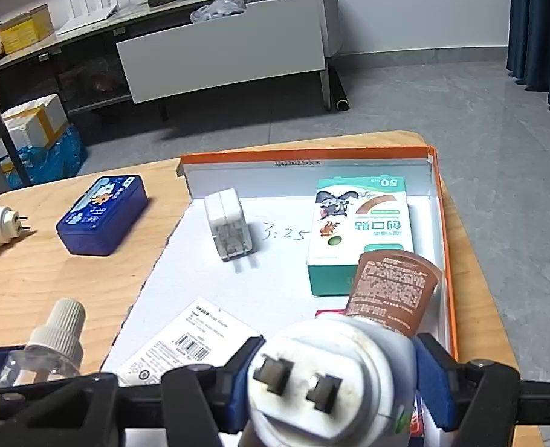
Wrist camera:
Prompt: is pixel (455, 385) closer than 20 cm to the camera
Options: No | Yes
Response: Yes

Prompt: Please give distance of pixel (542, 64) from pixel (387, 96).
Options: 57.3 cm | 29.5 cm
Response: 57.3 cm

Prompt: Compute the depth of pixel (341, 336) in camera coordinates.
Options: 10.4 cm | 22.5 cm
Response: 10.4 cm

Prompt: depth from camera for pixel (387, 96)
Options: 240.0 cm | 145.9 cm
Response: 145.9 cm

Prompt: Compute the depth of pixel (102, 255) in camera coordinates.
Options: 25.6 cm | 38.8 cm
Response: 38.8 cm

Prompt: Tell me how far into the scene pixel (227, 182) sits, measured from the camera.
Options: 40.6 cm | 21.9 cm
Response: 40.6 cm

